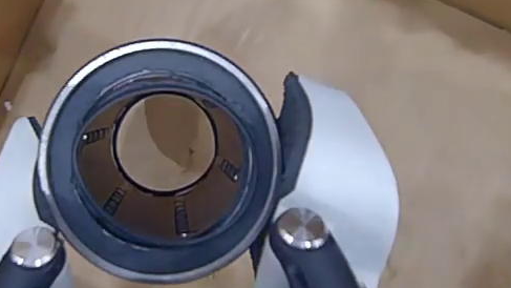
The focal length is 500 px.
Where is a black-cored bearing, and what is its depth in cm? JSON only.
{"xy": [134, 231], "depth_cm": 10.3}
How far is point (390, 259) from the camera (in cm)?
19.6
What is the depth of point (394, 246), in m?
0.196
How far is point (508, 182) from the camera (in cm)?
18.7
